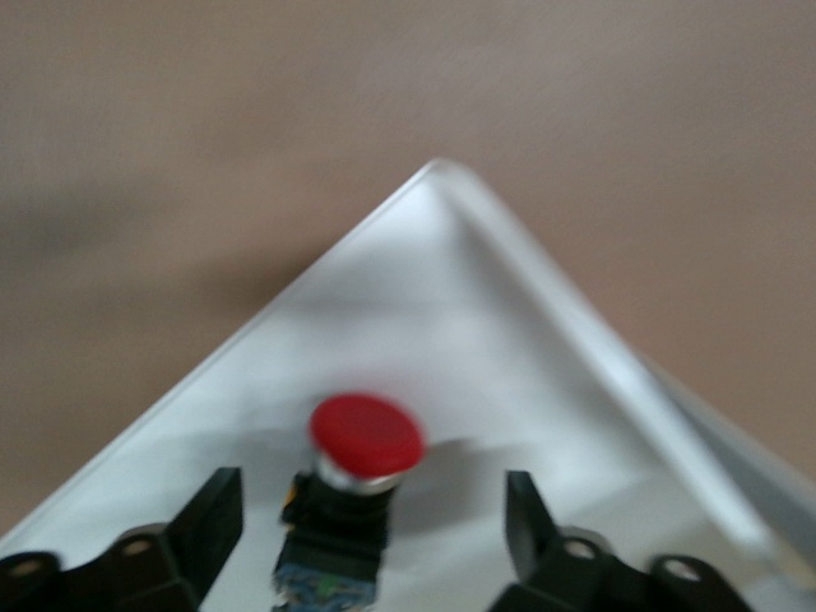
the red button, width
A: 5cm
B: 3cm
C: 1cm
D: 2cm
Answer: A: 5cm
